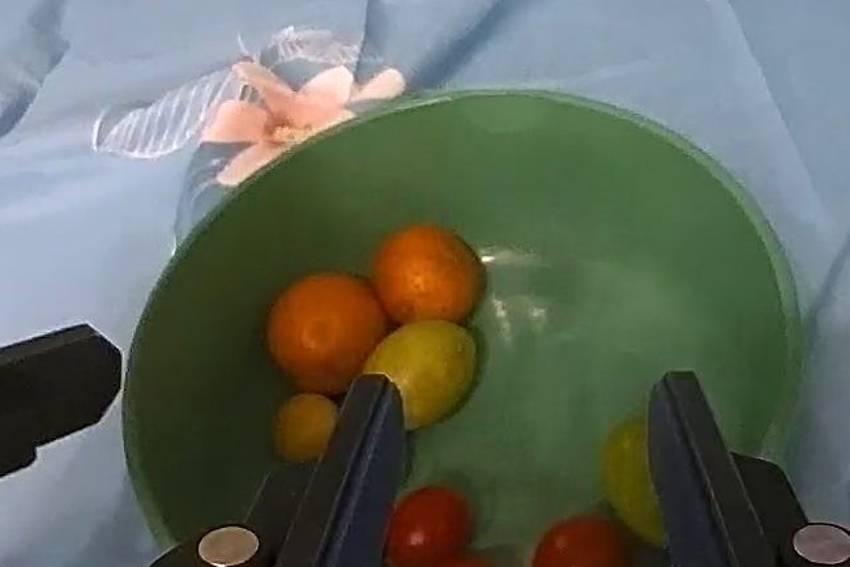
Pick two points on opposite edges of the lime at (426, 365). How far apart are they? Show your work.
Actual span ≈ 3.5 cm
Opposite edges: (397, 327), (458, 406)
Span in pixels = √((458 - 397)² + (406 - 327)²) = 100 px
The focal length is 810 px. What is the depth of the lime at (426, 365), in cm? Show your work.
Depth = focal length · actual span / span in pixels = 810 · 3.5 / 100 = 28.4 cm
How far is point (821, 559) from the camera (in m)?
0.074
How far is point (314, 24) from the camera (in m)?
0.465
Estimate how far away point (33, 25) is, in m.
0.505
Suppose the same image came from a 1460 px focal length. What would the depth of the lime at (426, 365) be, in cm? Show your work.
Depth = focal length · actual span / span in pixels = 1460 · 3.5 / 100 = 51.1 cm
